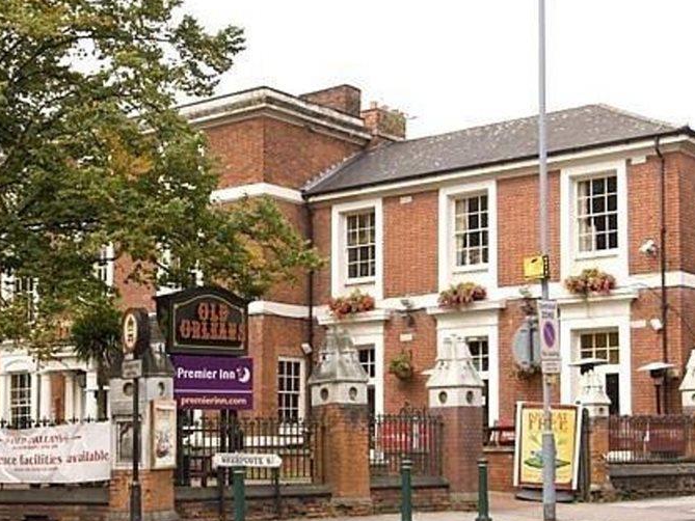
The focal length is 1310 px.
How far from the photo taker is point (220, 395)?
2122cm

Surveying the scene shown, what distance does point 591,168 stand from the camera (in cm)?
3419

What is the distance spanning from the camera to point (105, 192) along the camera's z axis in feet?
66.9

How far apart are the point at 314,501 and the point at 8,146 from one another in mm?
8015

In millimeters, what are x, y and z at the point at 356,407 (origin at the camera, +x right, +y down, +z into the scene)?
(163, 2573, 22953)

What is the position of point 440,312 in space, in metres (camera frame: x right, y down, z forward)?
(2.54, 1.44, 36.06)

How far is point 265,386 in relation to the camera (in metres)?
36.4

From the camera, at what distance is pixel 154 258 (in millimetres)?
21749

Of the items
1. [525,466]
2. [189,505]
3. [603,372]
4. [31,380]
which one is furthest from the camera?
[31,380]

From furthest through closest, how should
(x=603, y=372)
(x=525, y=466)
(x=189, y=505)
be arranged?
(x=603, y=372) > (x=525, y=466) > (x=189, y=505)

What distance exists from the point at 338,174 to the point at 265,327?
5735 mm

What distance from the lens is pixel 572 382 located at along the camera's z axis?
3397cm

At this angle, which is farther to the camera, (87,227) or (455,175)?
(455,175)

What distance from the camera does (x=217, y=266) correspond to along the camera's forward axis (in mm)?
22514

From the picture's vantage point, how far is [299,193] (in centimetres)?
3865

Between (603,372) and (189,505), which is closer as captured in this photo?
(189,505)

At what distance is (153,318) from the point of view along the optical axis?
808 inches

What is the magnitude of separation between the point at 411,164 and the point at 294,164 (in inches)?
136

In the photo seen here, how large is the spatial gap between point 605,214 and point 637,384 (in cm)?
448

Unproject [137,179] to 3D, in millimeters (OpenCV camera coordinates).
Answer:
(-3520, -1371, 21930)

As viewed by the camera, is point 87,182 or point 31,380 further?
point 31,380

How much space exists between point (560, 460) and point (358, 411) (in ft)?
19.2

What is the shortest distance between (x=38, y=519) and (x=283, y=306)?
1738 centimetres
